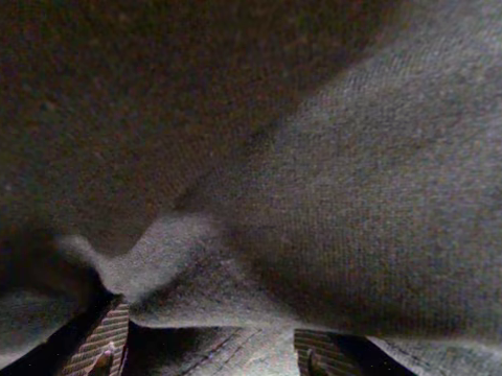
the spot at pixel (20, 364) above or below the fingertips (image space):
below
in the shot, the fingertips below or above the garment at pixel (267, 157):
below
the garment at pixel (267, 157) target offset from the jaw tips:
1 centimetre right / 5 centimetres up / 1 centimetre back
